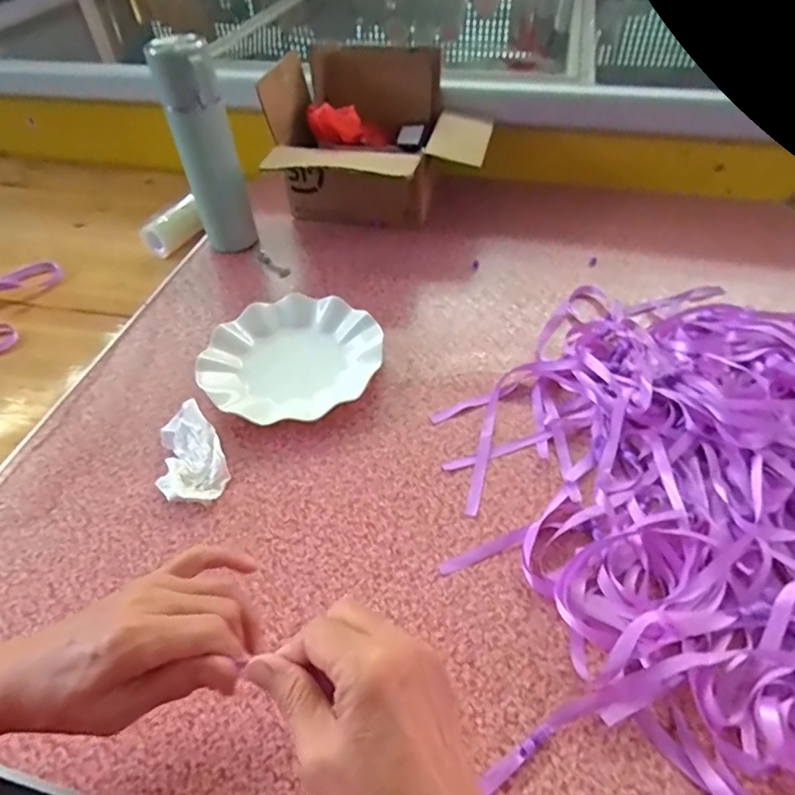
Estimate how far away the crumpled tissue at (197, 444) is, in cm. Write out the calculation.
Edge pixels: (191, 398), (191, 501)
True span ~ 9.5 cm
Span in pixels = 501 - 398 = 103 px
Focal length ~ 530 px
Depth = focal length * true span / span in pixels = 530 * 9.5 / 103 = 48.9 cm
